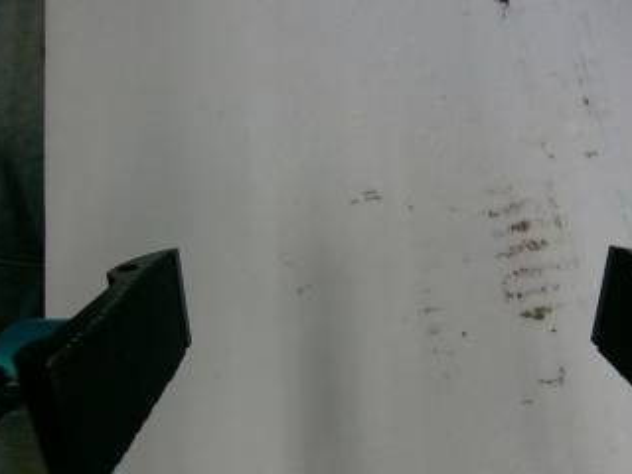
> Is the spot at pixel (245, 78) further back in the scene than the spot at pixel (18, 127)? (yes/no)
no
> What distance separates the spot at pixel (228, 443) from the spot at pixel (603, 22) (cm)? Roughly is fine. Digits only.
31
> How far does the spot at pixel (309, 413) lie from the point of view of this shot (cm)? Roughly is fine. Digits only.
20
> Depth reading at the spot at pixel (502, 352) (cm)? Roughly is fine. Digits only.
21
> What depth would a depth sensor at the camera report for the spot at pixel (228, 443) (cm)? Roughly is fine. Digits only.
20
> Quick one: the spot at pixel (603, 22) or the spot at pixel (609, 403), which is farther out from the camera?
spot at pixel (603, 22)
